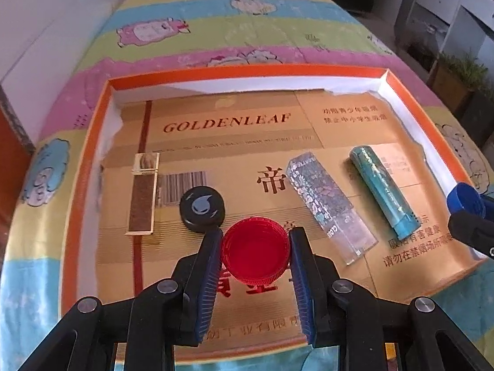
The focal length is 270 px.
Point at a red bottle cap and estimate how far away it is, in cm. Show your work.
Location: (255, 249)
Edges: (233, 276), (279, 224)
Size in the image = √((279 - 233)² + (276 - 224)²) = 69 px
Actual size ≈ 3.2 cm
Depth = focal length · actual size / size in the image = 270 · 3.2 / 69 = 12.5 cm
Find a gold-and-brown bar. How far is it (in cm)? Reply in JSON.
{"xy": [143, 192], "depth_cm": 16.3}
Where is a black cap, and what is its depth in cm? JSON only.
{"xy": [202, 207], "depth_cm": 16.9}
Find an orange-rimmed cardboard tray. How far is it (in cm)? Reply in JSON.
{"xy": [87, 170], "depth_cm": 16.7}
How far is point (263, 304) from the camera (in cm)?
14.7
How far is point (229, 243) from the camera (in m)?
0.118
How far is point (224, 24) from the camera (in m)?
0.392
